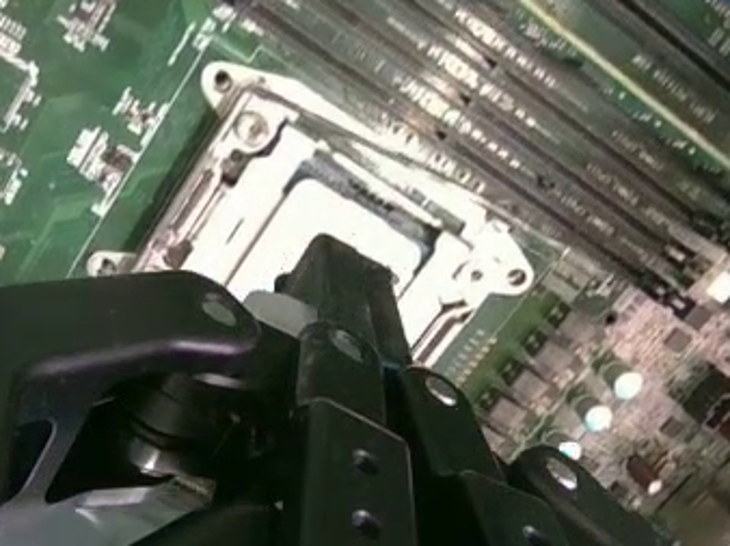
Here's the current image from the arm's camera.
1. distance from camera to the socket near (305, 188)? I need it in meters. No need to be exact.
Maybe 0.21 m.
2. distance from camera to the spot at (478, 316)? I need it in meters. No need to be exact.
Maybe 0.24 m.
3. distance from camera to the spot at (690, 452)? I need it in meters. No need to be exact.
Maybe 0.27 m.
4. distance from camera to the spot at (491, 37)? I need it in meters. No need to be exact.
Maybe 0.21 m.
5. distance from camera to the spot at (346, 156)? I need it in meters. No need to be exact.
Maybe 0.22 m.
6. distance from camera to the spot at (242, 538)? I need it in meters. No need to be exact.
Maybe 0.08 m.
